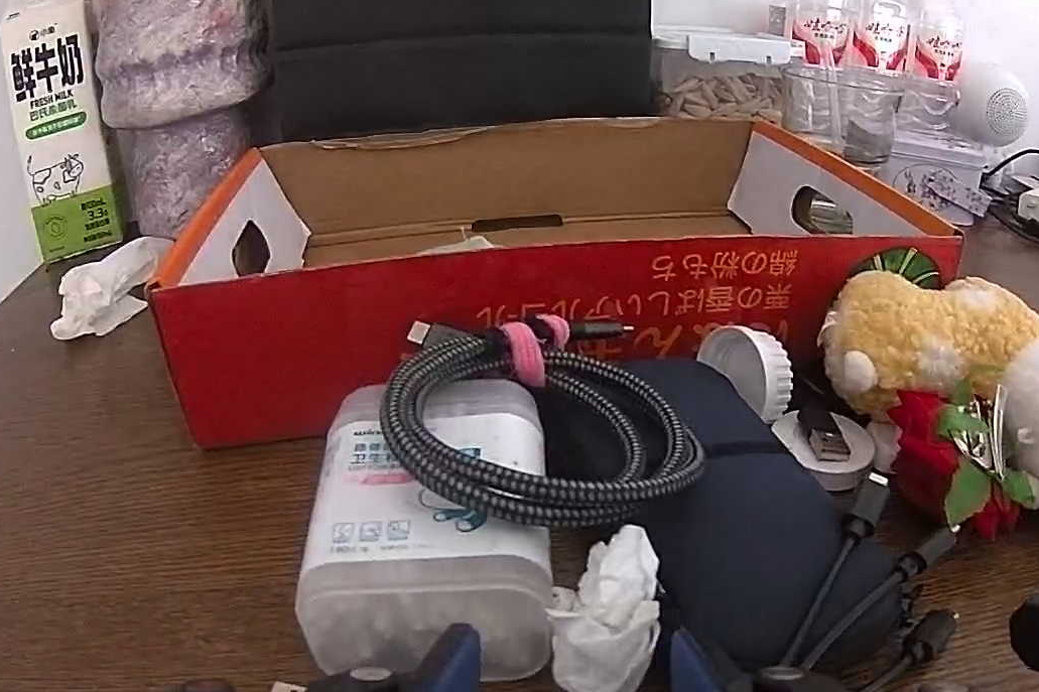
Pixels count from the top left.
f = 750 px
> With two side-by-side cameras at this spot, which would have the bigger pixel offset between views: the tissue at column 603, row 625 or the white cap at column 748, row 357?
the tissue
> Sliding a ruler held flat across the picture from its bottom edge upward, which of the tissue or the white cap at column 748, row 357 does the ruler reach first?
the tissue
